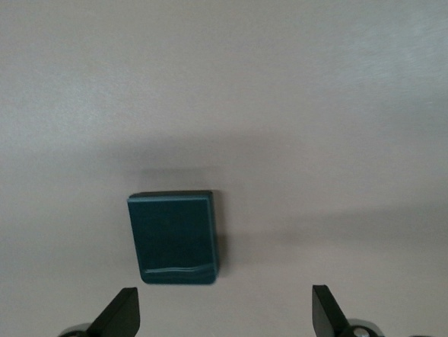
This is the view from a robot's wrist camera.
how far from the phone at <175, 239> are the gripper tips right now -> Roughly 3.7 inches.
